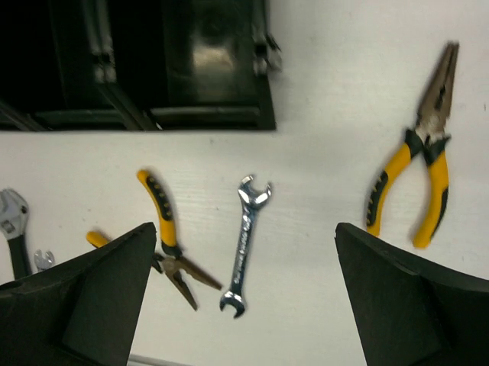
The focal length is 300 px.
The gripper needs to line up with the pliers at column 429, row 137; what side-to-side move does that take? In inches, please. 5.8 inches to the right.
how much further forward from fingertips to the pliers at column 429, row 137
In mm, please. 102 millimeters.
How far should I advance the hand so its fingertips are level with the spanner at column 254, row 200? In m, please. 0.101 meters.
